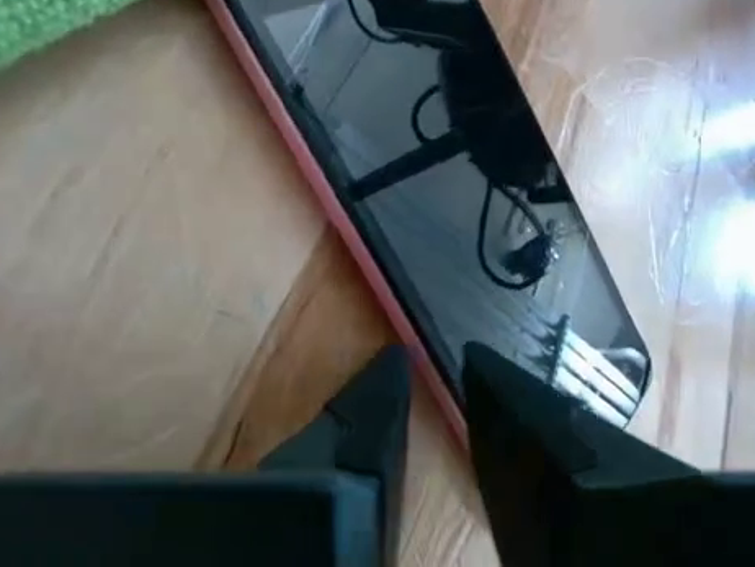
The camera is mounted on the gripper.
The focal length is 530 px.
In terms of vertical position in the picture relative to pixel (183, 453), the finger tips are further up.
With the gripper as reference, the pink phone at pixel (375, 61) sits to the left.
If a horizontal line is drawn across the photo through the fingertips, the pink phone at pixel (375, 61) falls above it.
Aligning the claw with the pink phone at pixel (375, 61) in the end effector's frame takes 0.014m to the left and 0.060m up.
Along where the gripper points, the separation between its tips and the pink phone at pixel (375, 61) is 0.027m.
